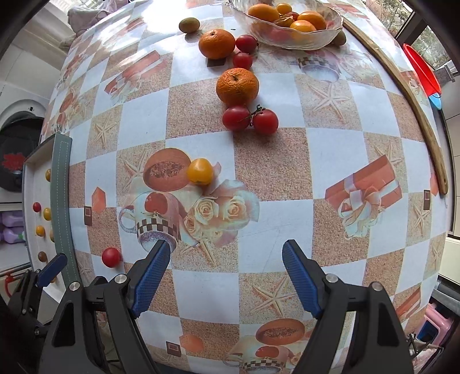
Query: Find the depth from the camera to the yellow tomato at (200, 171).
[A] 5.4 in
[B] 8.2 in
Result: [A]
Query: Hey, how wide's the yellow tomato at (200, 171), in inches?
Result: 0.9 in
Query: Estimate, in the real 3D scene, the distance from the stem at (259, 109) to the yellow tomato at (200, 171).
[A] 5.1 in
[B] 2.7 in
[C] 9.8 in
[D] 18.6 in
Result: [B]
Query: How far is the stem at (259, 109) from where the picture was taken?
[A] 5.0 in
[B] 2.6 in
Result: [A]
